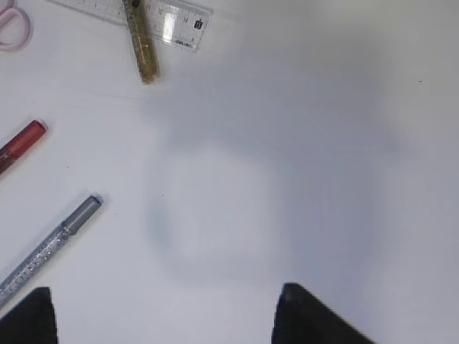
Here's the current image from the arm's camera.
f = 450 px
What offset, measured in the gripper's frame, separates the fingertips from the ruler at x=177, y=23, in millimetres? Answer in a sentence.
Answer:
The move is 16 mm to the right, 56 mm up and 257 mm forward.
